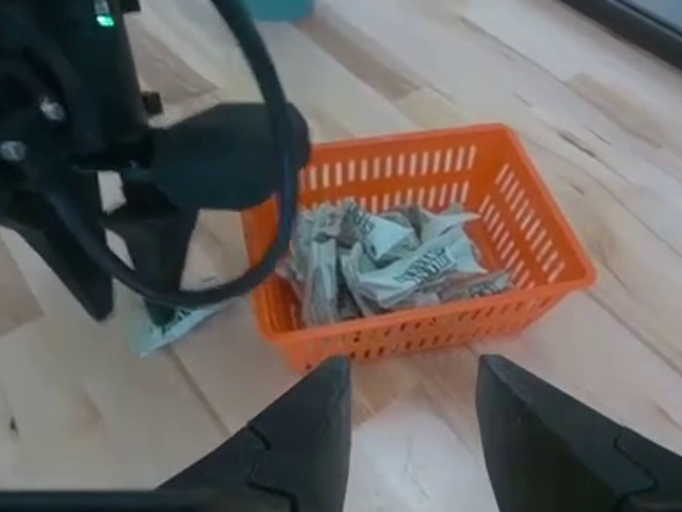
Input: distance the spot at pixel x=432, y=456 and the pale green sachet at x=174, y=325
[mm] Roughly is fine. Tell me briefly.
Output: Somewhere around 142 mm.
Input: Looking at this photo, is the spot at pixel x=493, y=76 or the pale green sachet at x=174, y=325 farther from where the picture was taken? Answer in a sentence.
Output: The spot at pixel x=493, y=76 is further away.
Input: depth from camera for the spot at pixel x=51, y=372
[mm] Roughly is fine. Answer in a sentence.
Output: The camera is 281 mm from the spot at pixel x=51, y=372.
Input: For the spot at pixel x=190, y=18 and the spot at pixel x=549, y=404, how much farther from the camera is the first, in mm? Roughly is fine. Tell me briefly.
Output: 398 mm, approximately.
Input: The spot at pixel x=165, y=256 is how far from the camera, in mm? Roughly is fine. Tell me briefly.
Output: 247 mm.
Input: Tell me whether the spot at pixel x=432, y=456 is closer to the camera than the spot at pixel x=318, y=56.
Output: yes
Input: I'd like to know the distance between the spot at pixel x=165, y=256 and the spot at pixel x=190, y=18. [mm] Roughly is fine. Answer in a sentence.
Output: It's about 307 mm.
